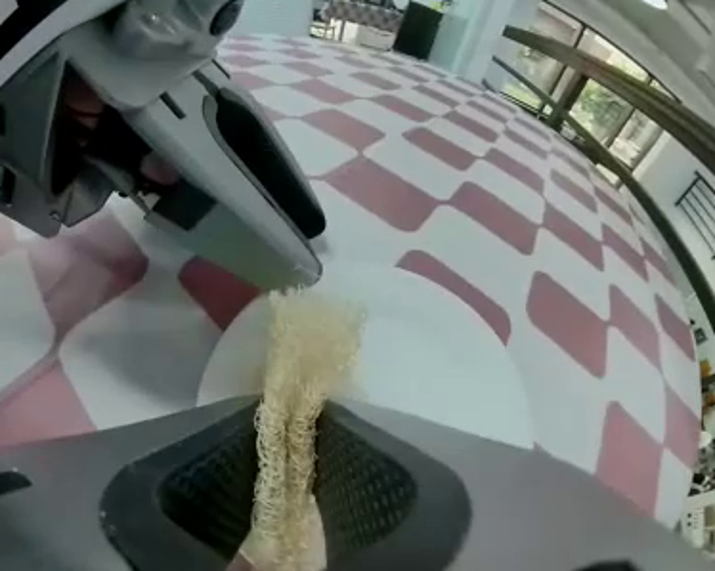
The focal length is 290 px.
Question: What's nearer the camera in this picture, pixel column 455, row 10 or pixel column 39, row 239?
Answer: pixel column 39, row 239

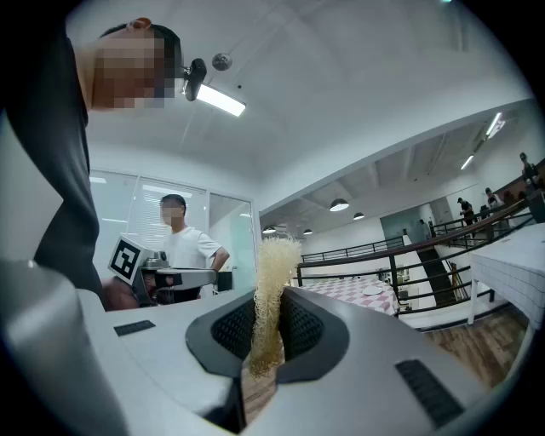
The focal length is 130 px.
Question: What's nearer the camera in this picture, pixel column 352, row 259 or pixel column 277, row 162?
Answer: pixel column 352, row 259

